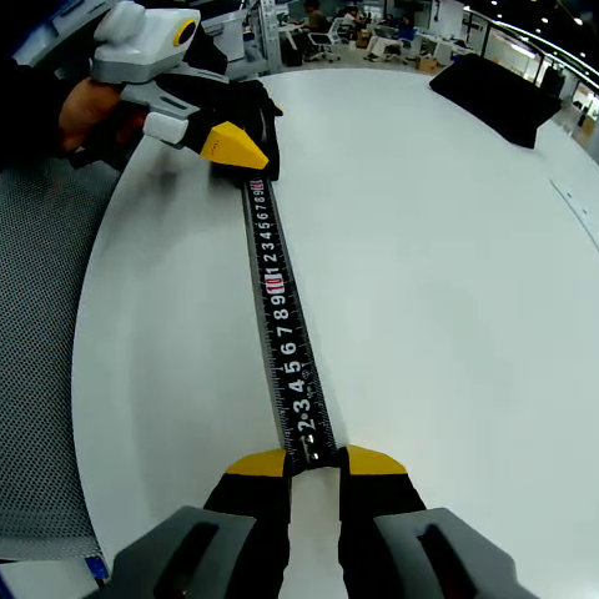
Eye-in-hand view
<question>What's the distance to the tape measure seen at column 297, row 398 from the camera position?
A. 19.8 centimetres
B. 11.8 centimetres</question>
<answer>B</answer>
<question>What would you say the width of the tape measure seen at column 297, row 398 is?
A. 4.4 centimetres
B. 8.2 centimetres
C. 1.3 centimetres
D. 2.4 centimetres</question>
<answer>D</answer>
